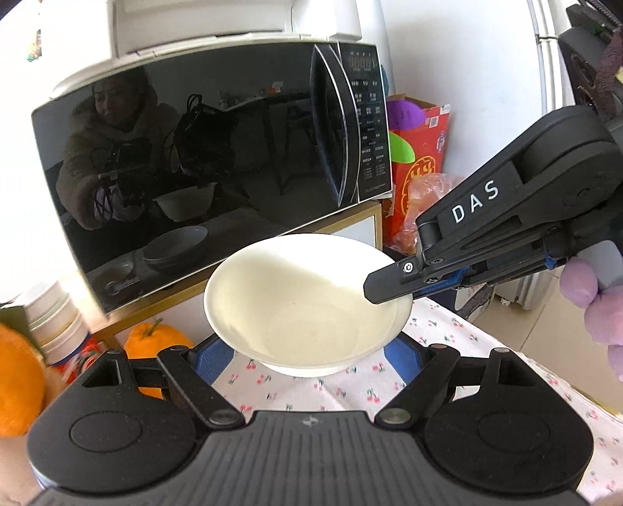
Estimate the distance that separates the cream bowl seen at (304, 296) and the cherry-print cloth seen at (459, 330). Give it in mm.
Approximately 252mm.

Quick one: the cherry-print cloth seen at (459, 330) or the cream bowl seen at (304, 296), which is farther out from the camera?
The cherry-print cloth, I'd say.

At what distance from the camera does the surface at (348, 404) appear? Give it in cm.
Its depth is about 28.1cm.

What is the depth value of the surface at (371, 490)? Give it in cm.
Approximately 3.8cm.

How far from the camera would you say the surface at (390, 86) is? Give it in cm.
The camera is 76.2cm from the surface at (390, 86).

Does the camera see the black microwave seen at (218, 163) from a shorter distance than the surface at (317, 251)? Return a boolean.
false

